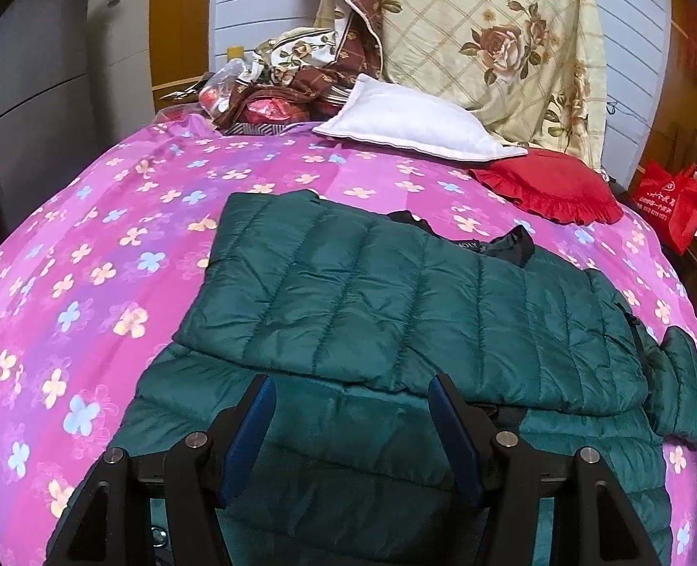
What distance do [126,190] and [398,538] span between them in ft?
1.995

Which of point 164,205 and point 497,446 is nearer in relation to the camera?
point 497,446

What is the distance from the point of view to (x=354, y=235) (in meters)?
0.251

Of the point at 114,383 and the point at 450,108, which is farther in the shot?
the point at 450,108

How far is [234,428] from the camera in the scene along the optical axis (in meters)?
0.079

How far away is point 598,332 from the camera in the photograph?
0.208 meters

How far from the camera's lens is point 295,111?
0.724 meters

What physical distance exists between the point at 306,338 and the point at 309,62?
86.6 cm

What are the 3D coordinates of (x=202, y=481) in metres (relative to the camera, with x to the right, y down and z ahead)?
(-0.038, 0.050, 0.058)

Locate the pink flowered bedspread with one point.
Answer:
(82,277)

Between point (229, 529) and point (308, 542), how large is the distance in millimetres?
42

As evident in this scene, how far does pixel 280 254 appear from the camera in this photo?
0.229m

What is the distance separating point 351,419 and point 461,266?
0.495ft

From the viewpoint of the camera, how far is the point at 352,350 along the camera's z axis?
0.177 metres

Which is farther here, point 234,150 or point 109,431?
point 234,150

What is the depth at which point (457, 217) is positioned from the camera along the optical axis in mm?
405

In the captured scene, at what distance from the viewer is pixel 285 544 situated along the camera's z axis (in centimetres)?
10.6

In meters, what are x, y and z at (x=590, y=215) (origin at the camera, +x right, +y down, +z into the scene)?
(0.496, -0.149, 0.467)
